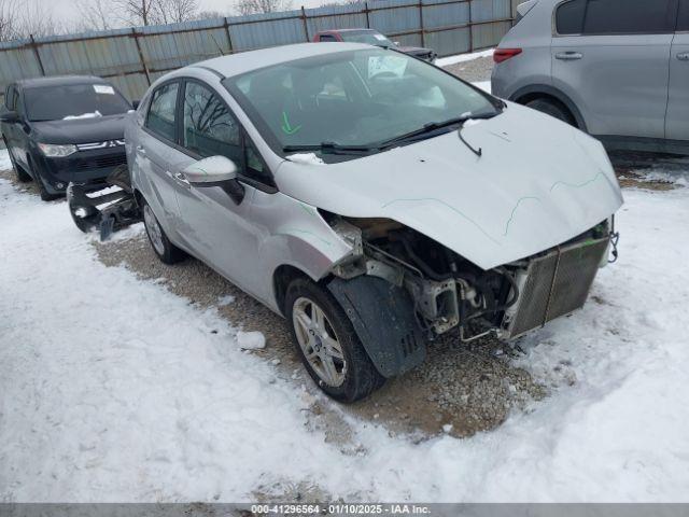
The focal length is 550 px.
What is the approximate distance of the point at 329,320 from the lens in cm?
279

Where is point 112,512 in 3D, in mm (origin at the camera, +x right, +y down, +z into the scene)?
(-1102, 1204, 2627)

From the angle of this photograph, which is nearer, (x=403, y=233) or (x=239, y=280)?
(x=403, y=233)

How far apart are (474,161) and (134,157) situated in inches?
137

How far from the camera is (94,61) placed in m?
16.6

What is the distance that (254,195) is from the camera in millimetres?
3123

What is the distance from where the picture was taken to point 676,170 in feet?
18.1

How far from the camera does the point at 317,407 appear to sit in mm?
3082

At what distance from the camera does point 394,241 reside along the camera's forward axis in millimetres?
2820

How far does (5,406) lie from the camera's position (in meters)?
3.51

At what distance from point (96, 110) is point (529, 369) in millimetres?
8437

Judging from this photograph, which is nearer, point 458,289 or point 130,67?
point 458,289

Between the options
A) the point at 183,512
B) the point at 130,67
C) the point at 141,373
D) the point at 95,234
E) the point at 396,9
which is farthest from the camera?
the point at 396,9

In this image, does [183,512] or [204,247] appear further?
[204,247]

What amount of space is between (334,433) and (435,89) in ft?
7.64

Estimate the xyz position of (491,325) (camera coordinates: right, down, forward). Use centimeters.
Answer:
(74, 34, 279)

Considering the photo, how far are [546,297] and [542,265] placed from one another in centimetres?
26

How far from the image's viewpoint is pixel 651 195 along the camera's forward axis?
5.00 meters

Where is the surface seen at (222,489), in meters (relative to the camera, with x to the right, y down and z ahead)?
(-0.59, 1.11, 2.65)

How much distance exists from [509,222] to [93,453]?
2481mm

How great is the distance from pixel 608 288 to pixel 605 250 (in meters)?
0.82

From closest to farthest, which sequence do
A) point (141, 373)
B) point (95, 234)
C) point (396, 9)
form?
point (141, 373) → point (95, 234) → point (396, 9)

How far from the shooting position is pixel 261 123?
10.4 feet
